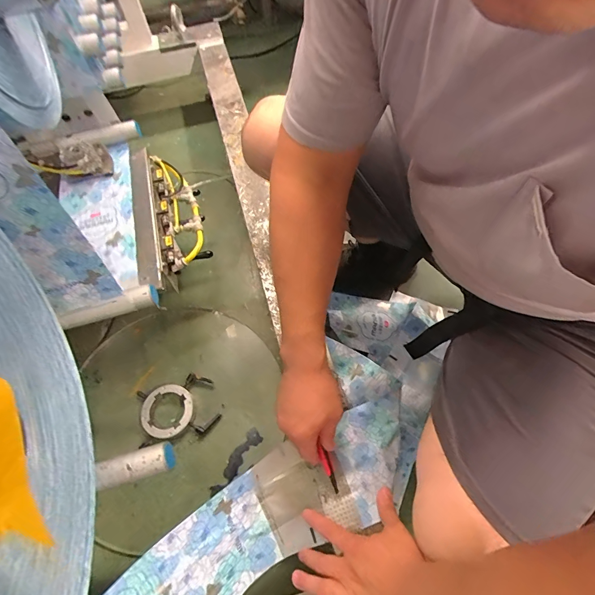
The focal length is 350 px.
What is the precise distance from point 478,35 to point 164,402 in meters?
0.786

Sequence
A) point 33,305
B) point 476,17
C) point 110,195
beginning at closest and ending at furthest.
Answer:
point 476,17 → point 33,305 → point 110,195

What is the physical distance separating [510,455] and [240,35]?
1.742 m

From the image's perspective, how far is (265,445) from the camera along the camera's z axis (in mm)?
711

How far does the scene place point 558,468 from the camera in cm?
36.9

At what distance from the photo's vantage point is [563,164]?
196 millimetres

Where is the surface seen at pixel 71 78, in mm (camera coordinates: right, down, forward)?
(-444, -431, 688)

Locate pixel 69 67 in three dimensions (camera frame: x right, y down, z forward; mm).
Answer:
(-439, -443, 675)

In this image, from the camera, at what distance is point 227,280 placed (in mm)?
896

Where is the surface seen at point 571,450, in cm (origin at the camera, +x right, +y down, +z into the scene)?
(28.8, 16.2, 37.0)

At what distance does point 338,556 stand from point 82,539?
12.10 inches

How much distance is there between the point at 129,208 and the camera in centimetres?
72.8

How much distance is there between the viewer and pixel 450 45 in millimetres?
214

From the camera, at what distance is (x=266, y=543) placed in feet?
1.626

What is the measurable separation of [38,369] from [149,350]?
488 millimetres

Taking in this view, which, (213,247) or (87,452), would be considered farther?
(213,247)

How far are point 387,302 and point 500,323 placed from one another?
391 mm

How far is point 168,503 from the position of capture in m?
0.669

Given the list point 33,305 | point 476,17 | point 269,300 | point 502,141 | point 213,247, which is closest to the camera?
point 476,17

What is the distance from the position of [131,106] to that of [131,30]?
0.223 m

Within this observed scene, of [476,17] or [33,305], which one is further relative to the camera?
[33,305]

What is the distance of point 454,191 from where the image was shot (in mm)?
305

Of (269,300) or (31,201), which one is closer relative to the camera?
(31,201)
